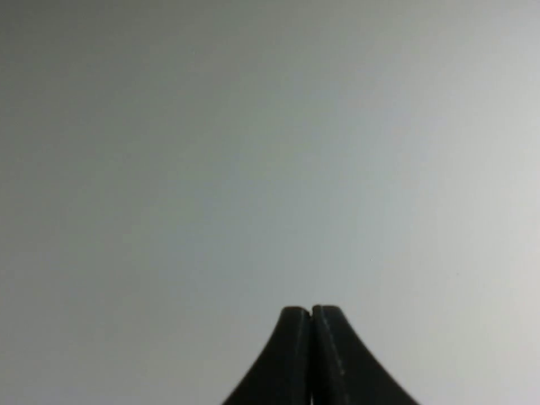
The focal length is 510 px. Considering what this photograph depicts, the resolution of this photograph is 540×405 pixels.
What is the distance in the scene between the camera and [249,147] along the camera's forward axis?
0.87m

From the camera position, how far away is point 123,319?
2.817ft

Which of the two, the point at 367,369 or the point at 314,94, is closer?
the point at 367,369

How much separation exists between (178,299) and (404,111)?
48.3cm

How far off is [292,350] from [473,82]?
820 millimetres

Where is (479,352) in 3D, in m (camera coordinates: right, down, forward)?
(0.308, 0.221, 0.735)

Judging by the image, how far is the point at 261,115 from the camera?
0.87m

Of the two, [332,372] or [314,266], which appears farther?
[314,266]

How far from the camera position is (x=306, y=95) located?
86.4 cm

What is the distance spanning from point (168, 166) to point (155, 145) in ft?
0.15

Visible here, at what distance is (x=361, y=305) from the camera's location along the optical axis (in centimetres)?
77.9

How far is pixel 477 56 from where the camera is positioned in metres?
0.82

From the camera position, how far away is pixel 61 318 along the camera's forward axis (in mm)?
882

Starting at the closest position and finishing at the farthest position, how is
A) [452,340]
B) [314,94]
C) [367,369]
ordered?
[367,369]
[452,340]
[314,94]

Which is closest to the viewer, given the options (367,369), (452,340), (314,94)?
(367,369)

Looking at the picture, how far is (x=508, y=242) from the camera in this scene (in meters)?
0.76

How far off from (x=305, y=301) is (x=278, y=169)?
0.726 ft

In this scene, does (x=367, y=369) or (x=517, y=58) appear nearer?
(x=367, y=369)

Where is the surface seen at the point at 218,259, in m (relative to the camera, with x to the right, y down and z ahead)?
(-0.084, 0.093, 0.840)

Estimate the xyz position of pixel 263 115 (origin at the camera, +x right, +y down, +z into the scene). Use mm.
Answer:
(-11, -149, 873)

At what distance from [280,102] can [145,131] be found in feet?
0.79

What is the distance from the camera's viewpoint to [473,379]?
2.396 ft

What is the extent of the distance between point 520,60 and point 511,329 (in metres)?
0.42
